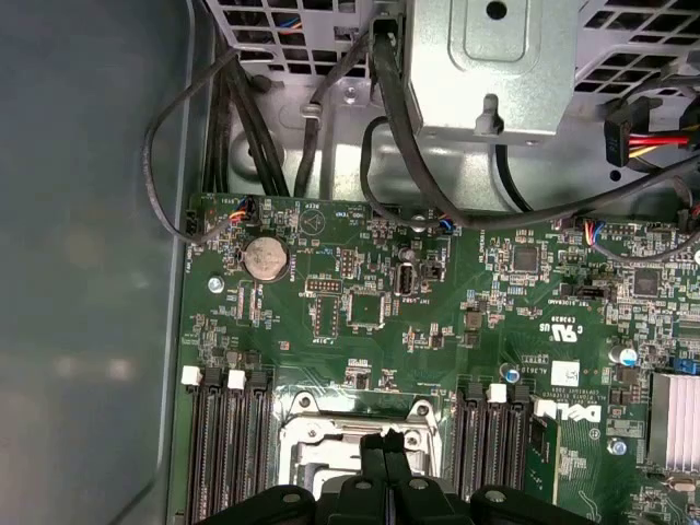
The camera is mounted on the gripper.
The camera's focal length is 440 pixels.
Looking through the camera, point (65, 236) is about 12.7 centimetres away.
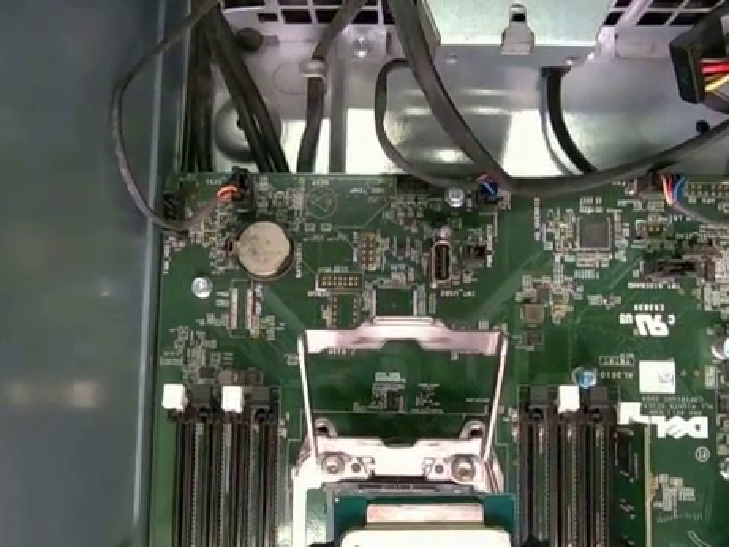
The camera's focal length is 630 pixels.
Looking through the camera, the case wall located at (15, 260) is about 15.1 centimetres away.
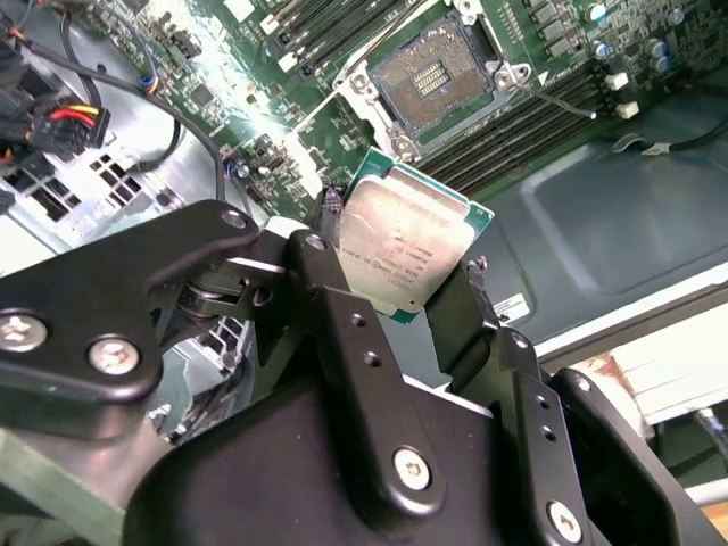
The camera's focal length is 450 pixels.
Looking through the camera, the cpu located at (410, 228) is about 14.5 centimetres away.
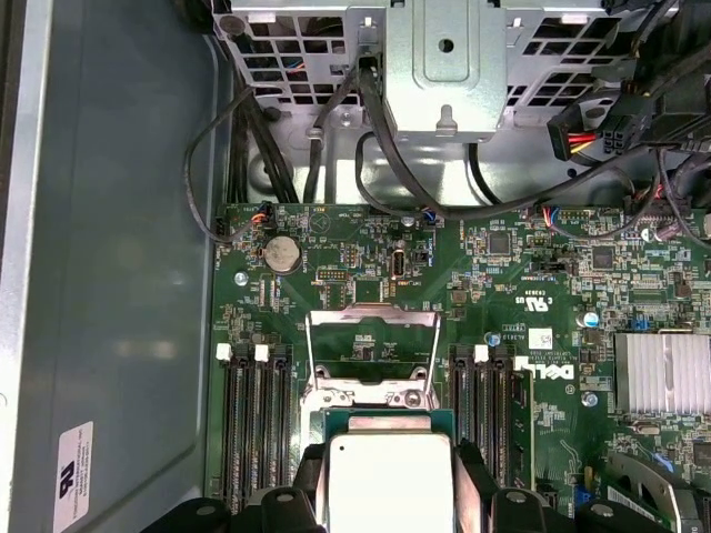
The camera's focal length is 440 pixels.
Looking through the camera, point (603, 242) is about 24.7 centimetres away.
